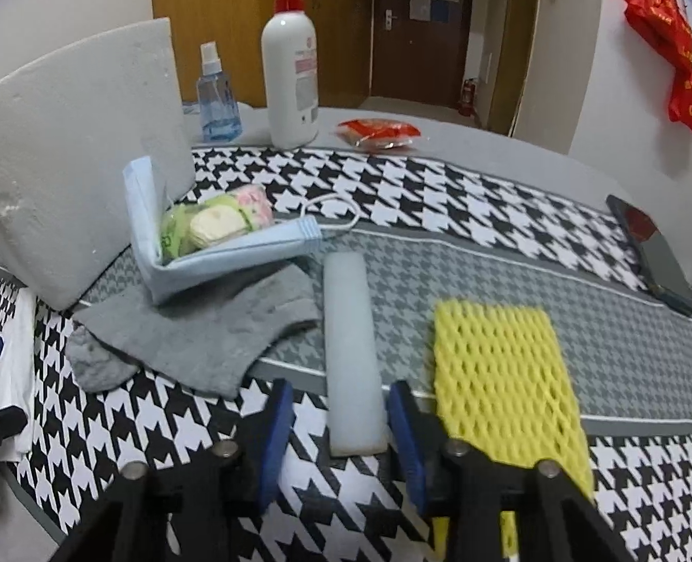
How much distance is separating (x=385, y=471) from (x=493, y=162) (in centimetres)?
31.8

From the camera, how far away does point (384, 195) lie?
24.2 cm

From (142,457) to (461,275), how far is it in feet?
0.635

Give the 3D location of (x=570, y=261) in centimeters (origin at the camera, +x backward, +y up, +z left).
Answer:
(-19.6, 1.9, -16.9)

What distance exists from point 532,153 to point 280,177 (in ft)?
1.062

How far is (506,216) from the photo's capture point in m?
0.229

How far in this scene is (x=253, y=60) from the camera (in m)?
1.095

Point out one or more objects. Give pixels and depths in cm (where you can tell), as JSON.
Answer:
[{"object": "yellow foam net", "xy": [505, 368]}, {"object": "red snack packet", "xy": [378, 133], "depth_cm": 28.3}, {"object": "blue face mask", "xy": [215, 260], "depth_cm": 13.2}, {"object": "blue spray bottle", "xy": [218, 104], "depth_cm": 31.1}, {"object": "lotion pump bottle", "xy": [290, 89], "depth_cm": 25.8}, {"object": "grey sock", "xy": [195, 337], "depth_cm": 13.7}]

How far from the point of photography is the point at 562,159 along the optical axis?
1.146ft

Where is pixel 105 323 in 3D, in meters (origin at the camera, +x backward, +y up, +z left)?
(-0.133, -0.020, 0.128)

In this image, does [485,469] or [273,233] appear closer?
[485,469]

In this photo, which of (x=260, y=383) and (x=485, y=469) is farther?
(x=260, y=383)

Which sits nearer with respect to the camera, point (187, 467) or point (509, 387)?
point (187, 467)

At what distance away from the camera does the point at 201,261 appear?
0.418 feet

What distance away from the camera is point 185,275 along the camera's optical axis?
0.127 meters

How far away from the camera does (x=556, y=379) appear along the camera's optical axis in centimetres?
11.7

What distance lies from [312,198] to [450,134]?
22.9 centimetres

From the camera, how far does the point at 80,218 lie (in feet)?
0.493
